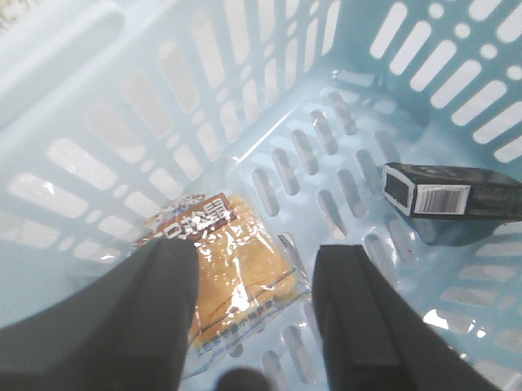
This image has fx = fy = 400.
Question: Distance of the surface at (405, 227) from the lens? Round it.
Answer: Approx. 11 inches.

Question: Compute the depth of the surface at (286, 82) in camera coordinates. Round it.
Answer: Approx. 11 inches.

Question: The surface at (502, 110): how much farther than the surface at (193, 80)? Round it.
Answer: Approx. 2 inches.

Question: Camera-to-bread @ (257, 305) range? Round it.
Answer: Approx. 9 inches.

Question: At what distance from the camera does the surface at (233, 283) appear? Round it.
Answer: Approx. 9 inches.

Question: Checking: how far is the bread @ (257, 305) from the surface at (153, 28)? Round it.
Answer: Approx. 6 inches.

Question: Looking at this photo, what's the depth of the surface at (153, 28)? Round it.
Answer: Approx. 6 inches.

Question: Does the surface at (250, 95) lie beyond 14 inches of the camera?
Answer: No.

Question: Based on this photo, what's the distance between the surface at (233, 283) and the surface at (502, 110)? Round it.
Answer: Approx. 8 inches.

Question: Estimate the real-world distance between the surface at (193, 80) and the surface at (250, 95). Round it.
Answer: Approx. 3 inches.

